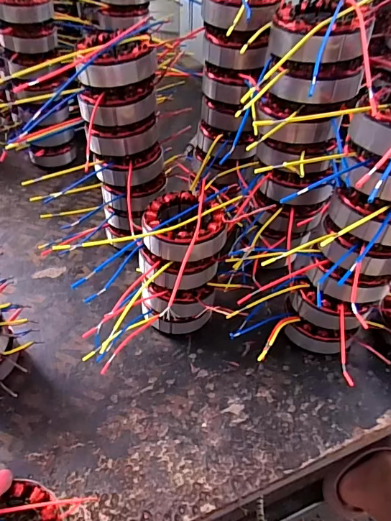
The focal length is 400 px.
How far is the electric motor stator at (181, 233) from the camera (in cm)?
41.9
